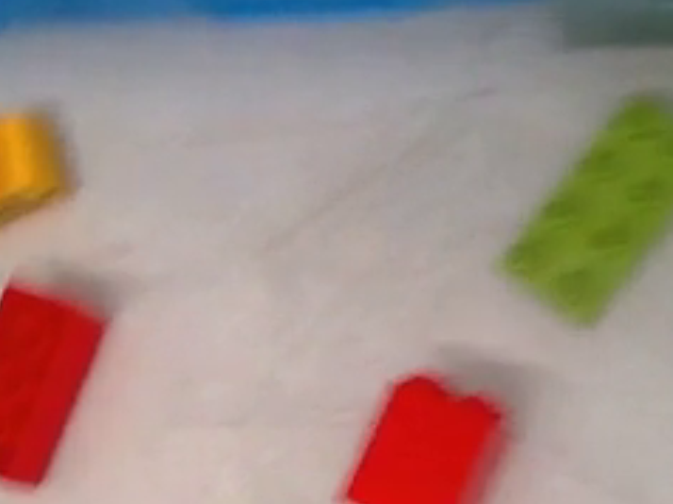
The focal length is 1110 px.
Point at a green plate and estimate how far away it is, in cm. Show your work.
Pixel: (612, 205)
Opposite edges: (568, 167), (659, 239)
Size in pixels = √((659 - 568)² + (239 - 167)²) = 116 px
Real size ≈ 3.4 cm
Depth = focal length · real size / size in pixels = 1110 · 3.4 / 116 = 32.5 cm
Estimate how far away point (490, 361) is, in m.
0.330
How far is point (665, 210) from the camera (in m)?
0.309
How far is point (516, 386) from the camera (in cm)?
32.7
